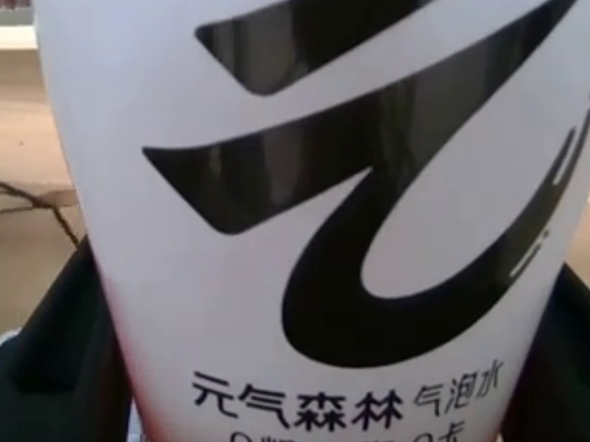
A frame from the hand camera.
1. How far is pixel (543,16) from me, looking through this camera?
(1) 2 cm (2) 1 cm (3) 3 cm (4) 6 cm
(4) 6 cm
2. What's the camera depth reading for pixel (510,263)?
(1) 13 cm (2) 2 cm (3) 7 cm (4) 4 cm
(3) 7 cm
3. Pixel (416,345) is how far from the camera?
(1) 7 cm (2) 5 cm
(1) 7 cm
